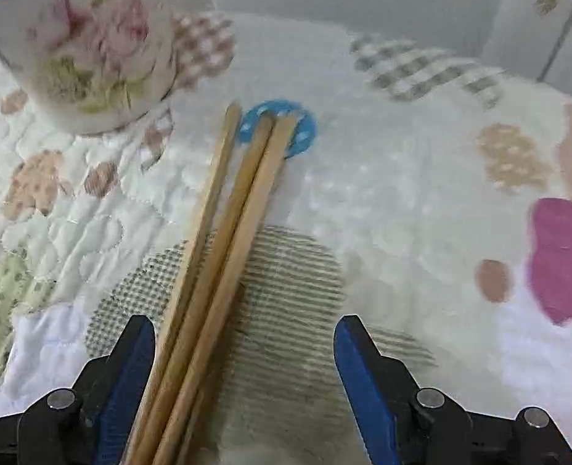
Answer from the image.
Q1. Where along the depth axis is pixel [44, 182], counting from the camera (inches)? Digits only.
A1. 7.2

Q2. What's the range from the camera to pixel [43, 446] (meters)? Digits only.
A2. 0.054

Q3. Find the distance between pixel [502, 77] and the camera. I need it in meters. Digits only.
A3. 0.214

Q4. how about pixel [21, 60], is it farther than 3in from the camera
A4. Yes

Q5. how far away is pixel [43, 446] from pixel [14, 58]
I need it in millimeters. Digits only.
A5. 165

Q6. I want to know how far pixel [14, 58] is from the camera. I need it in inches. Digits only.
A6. 5.1

